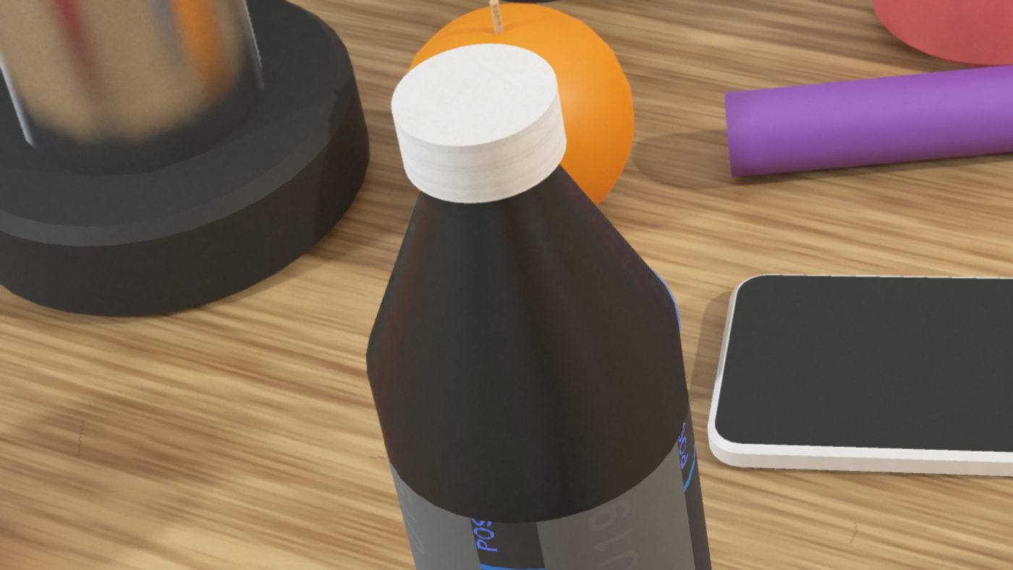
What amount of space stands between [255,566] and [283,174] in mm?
126

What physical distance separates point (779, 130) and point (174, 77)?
0.174m

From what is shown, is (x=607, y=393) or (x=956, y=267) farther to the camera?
(x=956, y=267)

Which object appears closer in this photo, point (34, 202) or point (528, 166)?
point (528, 166)

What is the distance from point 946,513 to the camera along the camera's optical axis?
0.605 meters

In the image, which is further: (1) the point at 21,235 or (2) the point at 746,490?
(1) the point at 21,235

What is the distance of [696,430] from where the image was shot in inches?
25.18

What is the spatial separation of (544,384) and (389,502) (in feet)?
0.653

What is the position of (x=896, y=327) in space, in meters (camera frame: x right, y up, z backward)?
(0.105, -0.011, -0.646)

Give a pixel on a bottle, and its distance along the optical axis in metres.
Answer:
[525,345], 0.442 metres

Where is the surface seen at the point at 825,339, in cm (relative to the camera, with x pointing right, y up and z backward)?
(8.5, -1.5, -64.6)

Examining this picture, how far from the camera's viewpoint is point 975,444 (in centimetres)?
61.0

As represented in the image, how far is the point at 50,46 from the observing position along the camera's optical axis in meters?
0.674

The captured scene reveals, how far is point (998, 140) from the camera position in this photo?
27.29 inches

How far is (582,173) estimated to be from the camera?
67.7cm

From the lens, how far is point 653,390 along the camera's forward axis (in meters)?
0.456

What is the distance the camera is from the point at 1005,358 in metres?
0.631

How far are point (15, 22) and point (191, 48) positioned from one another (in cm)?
4.9
